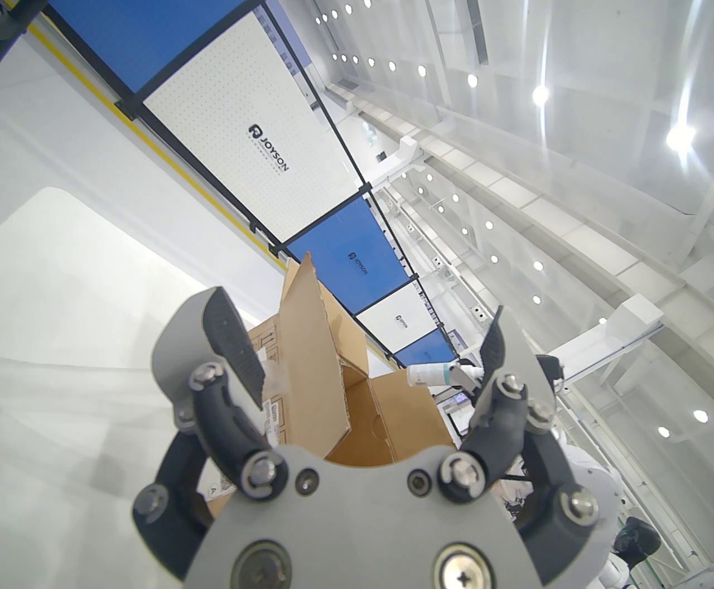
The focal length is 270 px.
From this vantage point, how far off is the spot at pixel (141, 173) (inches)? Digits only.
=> 59.8
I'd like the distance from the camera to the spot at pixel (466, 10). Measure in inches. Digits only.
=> 159.4
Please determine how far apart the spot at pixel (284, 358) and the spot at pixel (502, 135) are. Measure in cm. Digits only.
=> 642.6
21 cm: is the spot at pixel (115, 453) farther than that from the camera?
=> yes
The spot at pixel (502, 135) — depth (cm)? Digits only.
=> 512.1
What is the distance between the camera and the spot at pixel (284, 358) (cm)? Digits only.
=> 33.3
